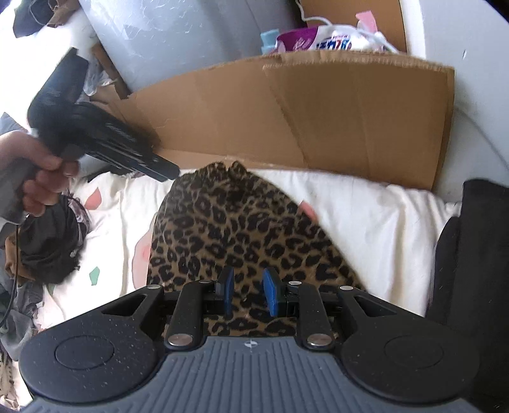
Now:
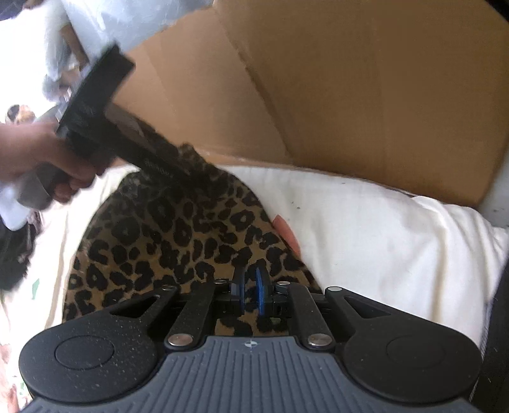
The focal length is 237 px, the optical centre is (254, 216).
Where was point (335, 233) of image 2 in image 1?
[338, 210]
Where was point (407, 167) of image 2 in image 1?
[384, 168]
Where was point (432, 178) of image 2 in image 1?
[401, 174]
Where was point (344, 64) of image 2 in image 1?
[340, 107]
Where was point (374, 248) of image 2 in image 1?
[361, 218]
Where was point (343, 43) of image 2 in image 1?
[339, 95]
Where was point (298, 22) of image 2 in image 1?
[312, 82]
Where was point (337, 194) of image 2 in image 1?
[338, 187]
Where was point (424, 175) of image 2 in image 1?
[396, 173]
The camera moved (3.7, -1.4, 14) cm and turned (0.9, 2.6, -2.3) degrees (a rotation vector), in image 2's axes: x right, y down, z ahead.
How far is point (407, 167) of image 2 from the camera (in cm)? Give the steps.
Same point in image 1: (384, 168)
Lens distortion: too large to triangulate
Depth ≈ 20.6 cm
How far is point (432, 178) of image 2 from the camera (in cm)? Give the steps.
Same point in image 1: (401, 174)
Lens distortion: too large to triangulate
Depth ≈ 19.0 cm
